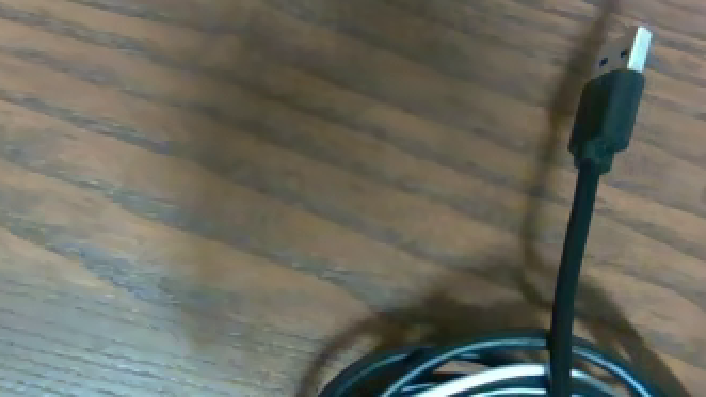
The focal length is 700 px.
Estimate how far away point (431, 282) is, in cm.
18.1
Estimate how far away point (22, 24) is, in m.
0.173
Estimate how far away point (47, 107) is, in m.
0.175
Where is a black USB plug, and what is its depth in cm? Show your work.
Location: (613, 92)
Edge pixels: (582, 90), (638, 104)
Apparent span = √((638 − 582)² + (104 − 90)²) = 58 px
True span ≈ 1.3 cm
Distance = focal length × true span / apparent span = 700 × 1.3 / 58 = 15.7 cm
